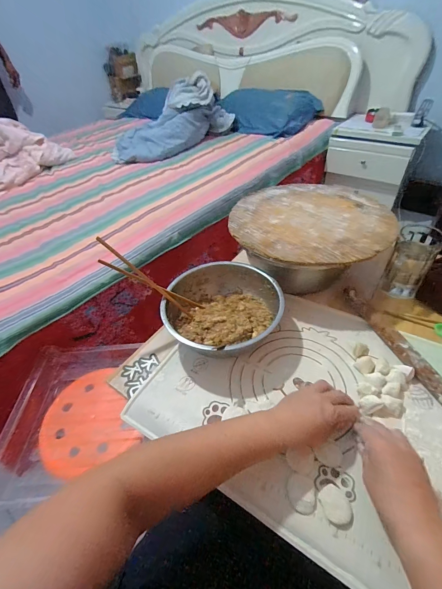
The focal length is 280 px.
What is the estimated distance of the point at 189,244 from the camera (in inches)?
42.06

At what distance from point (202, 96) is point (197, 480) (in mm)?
1747

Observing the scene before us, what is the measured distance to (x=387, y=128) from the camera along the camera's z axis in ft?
5.038

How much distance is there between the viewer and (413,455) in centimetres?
32.6

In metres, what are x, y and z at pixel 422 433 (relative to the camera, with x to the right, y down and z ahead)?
(0.296, 0.204, 0.410)

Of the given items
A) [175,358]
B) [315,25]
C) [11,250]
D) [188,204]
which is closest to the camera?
[175,358]

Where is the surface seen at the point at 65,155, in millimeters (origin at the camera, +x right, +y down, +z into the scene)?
(-830, -746, 1491)

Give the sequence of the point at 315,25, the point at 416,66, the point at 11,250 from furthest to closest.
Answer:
1. the point at 315,25
2. the point at 416,66
3. the point at 11,250

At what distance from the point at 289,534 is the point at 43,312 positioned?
731 millimetres

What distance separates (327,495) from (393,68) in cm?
215.1

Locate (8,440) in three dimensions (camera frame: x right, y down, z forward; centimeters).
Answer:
(-47.1, 32.4, 61.8)

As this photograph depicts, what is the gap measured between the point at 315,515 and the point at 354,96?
7.147 ft

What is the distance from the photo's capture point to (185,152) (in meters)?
1.529

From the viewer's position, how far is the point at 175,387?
0.492 meters

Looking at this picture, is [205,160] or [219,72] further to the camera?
[219,72]

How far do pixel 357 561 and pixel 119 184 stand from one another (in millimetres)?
1387

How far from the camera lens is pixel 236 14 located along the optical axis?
196.8 centimetres

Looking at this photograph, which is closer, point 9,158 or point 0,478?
point 0,478

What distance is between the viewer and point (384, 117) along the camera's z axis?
1566 mm

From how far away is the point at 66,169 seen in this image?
1.421m

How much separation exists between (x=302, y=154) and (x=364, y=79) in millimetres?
704

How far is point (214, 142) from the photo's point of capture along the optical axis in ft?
5.303

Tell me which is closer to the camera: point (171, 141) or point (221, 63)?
point (171, 141)
